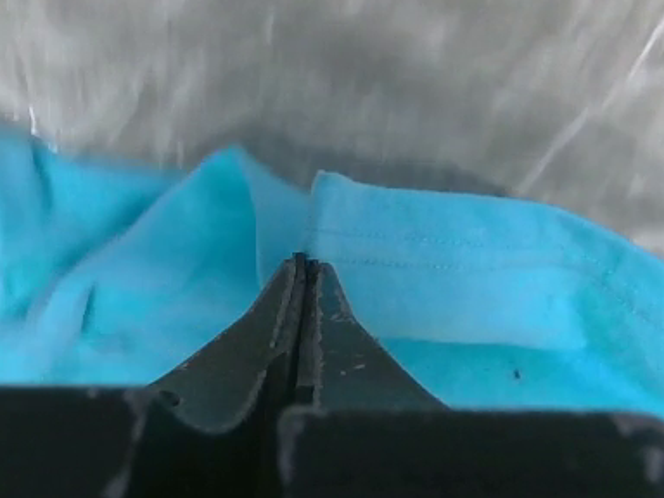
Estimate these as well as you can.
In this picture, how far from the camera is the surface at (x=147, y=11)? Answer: about 20.1 cm
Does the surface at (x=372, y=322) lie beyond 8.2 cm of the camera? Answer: yes
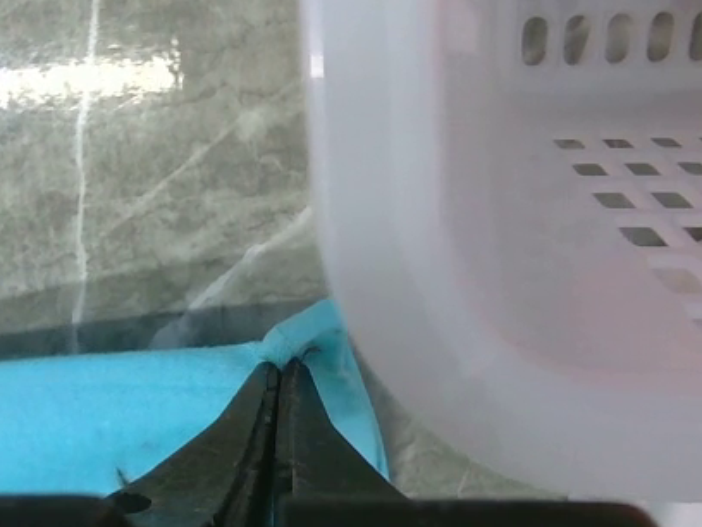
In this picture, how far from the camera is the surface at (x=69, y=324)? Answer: about 18.4 cm
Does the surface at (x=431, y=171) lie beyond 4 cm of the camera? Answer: yes
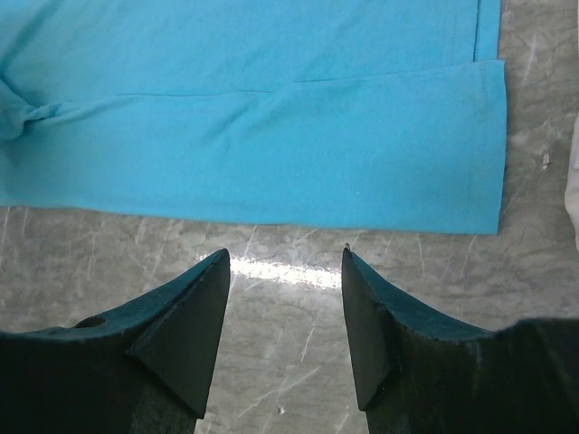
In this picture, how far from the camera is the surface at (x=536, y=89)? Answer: about 20.9 cm
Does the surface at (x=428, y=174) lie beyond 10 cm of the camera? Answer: yes
